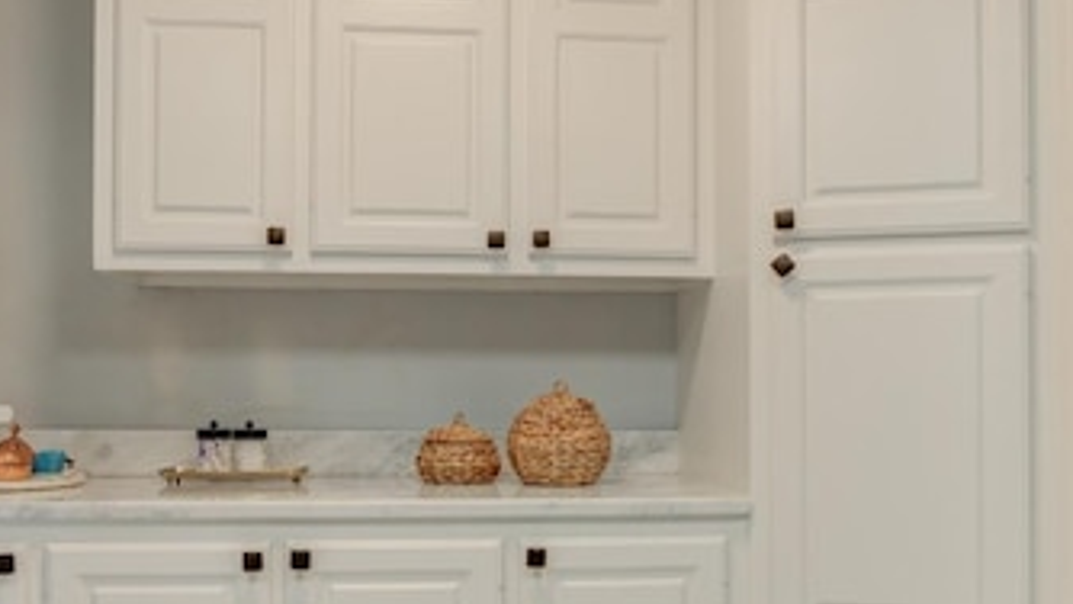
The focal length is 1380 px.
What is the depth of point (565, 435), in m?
2.863
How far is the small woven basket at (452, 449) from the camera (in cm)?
290.0
